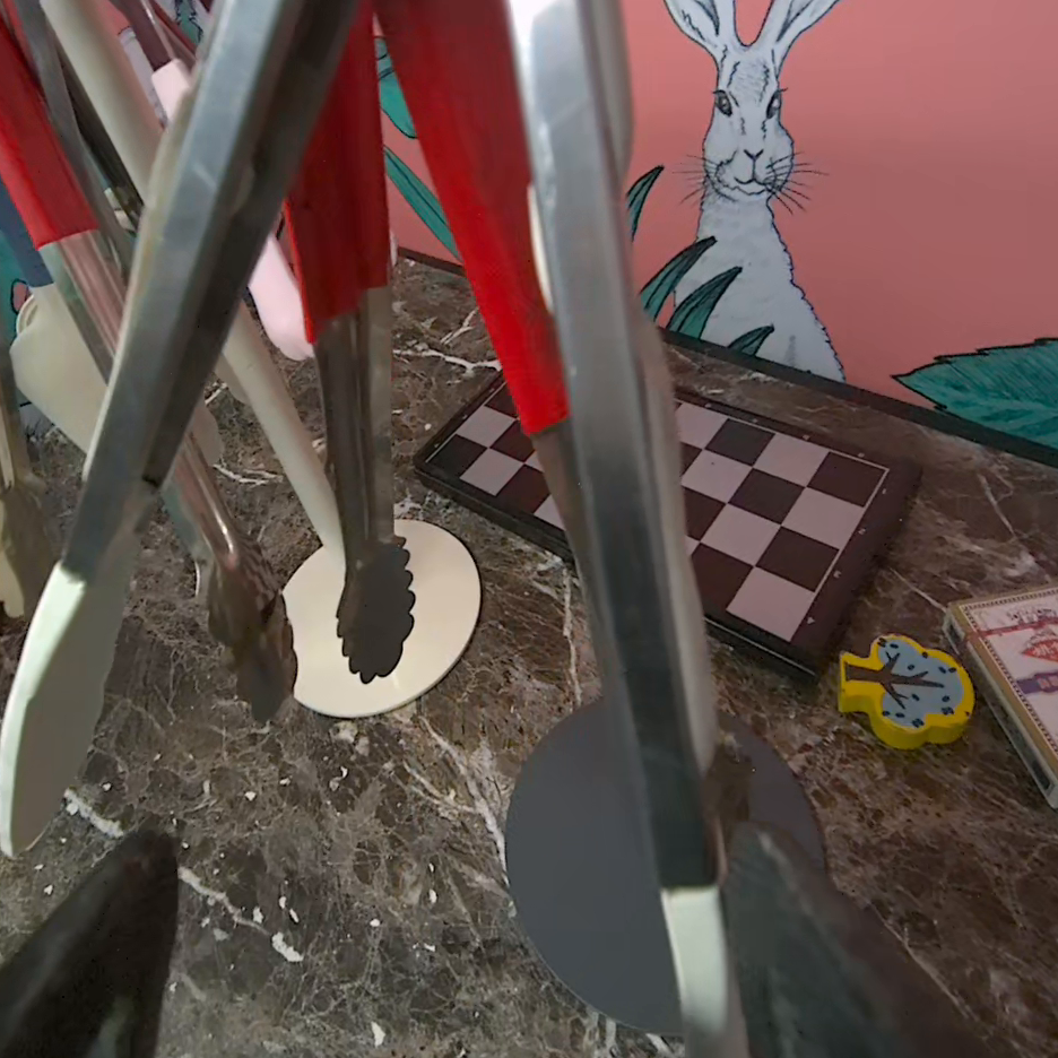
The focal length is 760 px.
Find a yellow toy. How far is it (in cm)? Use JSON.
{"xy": [912, 688], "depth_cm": 36.2}
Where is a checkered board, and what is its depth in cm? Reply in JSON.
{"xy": [791, 505], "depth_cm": 43.4}
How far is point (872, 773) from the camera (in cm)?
35.4
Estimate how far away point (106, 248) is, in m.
0.25
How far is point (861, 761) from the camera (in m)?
0.36
